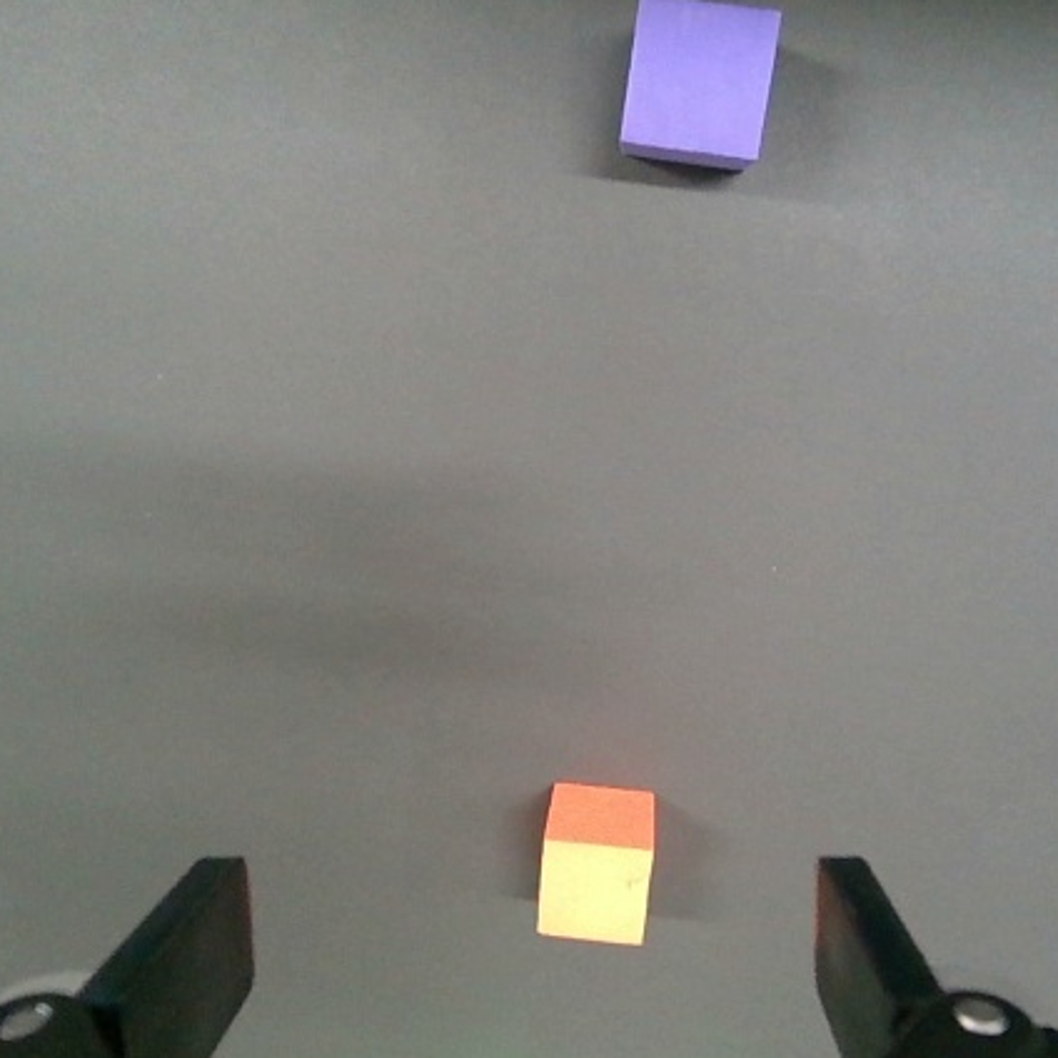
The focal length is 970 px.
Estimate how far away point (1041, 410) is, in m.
0.50
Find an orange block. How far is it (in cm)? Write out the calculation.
Location: (597, 872)
Opposite edges: (589, 938), (606, 786)
Span in the image = √((606 − 589)² + (938 − 786)²) = 153 px
True span ≈ 8.4 cm
Distance = focal length × true span ÷ span in the image = 970 × 8.4 ÷ 153 = 53.3 cm
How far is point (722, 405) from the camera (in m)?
0.51
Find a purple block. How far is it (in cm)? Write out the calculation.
Location: (702, 53)
Opposite edges: (629, 73), (767, 92)
Span in the image = √((767 − 629)² + (92 − 73)²) = 139 px
True span ≈ 6.0 cm
Distance = focal length × true span ÷ span in the image = 970 × 6.0 ÷ 139 = 41.9 cm
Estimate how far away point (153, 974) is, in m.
0.12
